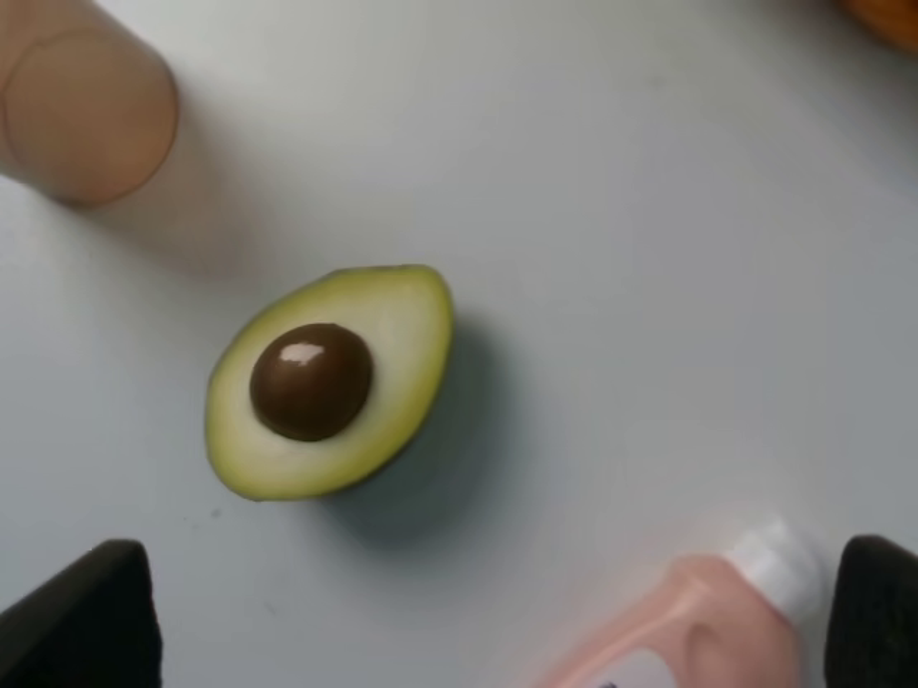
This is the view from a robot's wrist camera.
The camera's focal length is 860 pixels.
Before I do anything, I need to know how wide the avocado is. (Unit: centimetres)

Around 8.2 cm.

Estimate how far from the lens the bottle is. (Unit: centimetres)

Around 24.5 cm.

